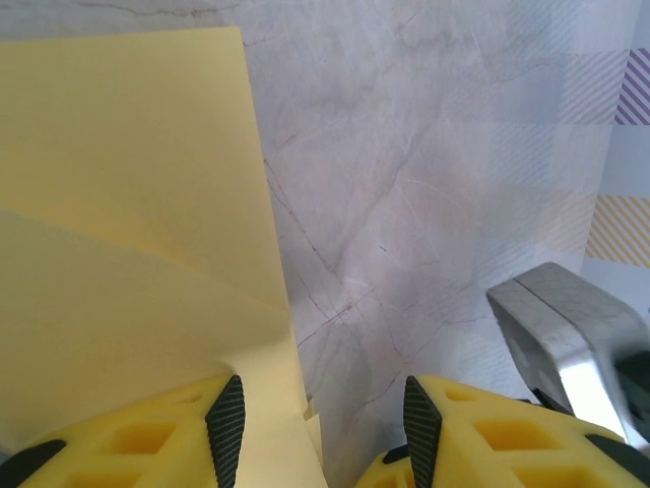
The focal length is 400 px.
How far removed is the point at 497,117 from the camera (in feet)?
0.613

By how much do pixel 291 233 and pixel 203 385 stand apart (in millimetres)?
41

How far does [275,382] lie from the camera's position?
0.348 ft

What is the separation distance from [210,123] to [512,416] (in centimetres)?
7.7

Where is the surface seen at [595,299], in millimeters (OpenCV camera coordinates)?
(76, 15, 108)

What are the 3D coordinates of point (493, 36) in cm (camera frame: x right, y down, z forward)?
(7.3, -8.7, 16.5)

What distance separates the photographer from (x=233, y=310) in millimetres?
91

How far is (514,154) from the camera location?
216mm

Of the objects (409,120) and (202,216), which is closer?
(202,216)

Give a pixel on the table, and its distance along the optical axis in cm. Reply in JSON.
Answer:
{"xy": [437, 183], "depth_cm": 15.5}

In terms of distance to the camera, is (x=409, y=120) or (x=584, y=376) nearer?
(x=584, y=376)

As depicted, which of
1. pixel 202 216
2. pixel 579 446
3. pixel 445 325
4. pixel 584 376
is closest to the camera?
pixel 579 446

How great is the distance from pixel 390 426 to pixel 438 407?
112 mm

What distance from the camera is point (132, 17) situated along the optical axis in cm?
6.3

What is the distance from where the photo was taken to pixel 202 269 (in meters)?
0.083

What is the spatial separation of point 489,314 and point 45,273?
0.236m

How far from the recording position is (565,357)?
10.3cm

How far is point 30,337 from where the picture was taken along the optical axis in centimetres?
6.2
